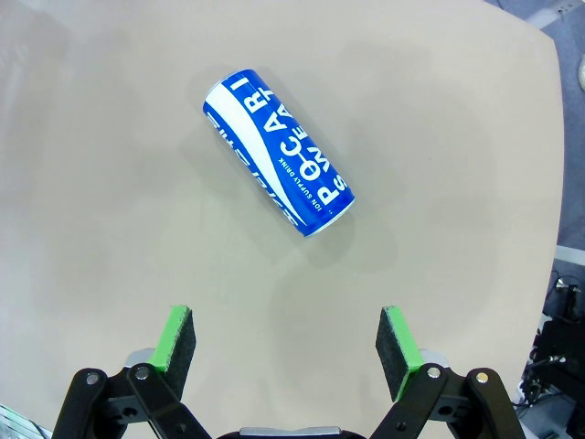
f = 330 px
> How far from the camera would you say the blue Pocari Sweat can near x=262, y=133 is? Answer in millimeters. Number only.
225
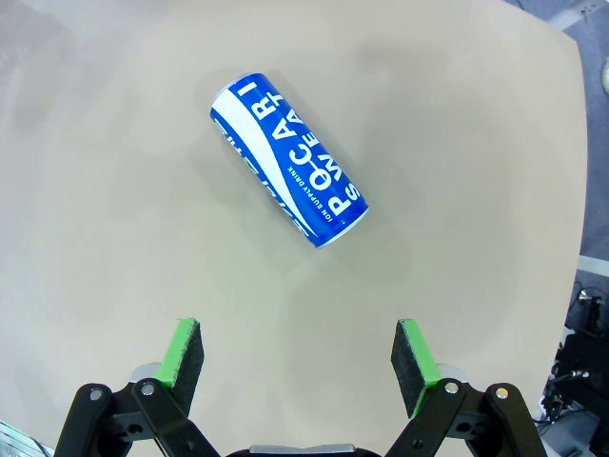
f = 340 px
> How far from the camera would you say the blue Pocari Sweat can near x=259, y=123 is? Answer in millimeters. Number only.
224
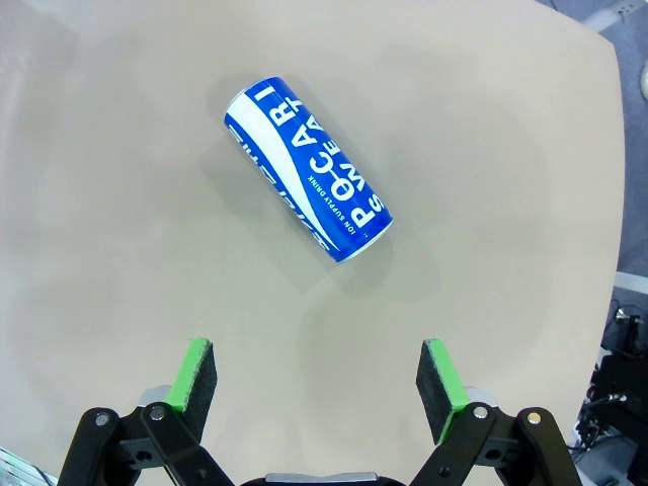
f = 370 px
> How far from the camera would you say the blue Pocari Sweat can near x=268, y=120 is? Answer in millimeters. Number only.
223
